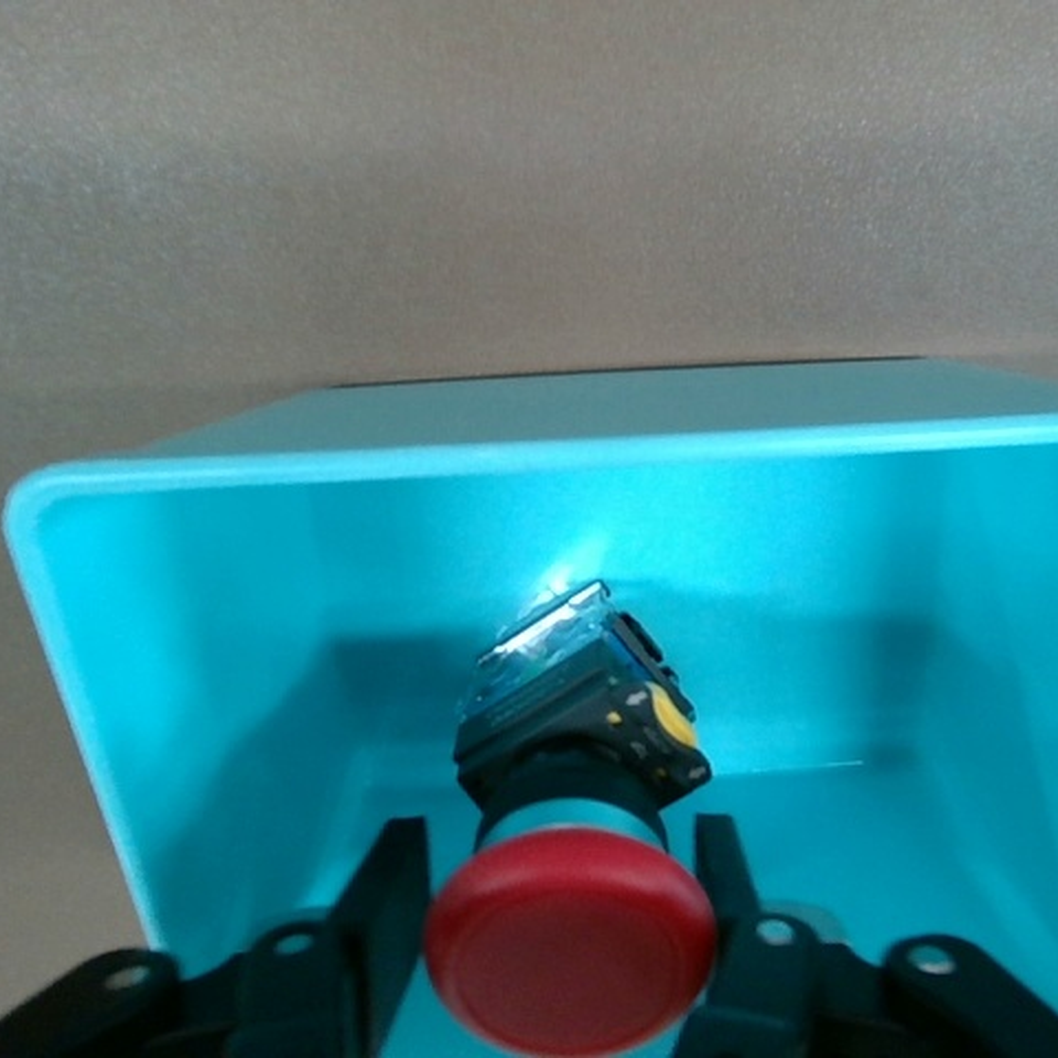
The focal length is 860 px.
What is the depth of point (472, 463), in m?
0.09
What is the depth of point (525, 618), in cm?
17.4
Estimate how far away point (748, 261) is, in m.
0.15
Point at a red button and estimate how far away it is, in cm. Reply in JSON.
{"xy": [567, 948], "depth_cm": 10.9}
